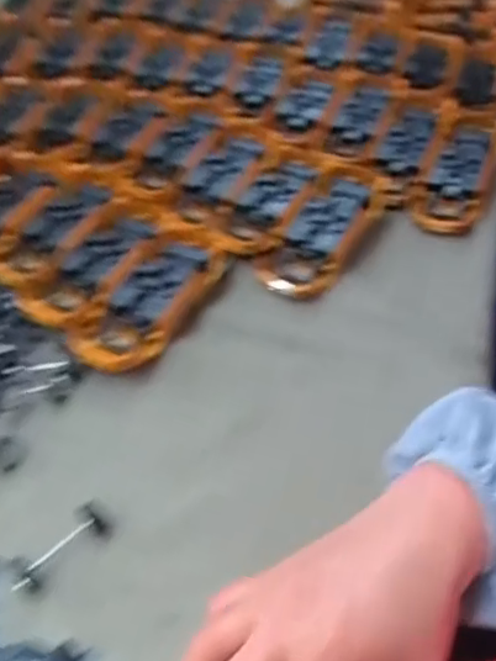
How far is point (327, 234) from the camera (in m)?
0.568
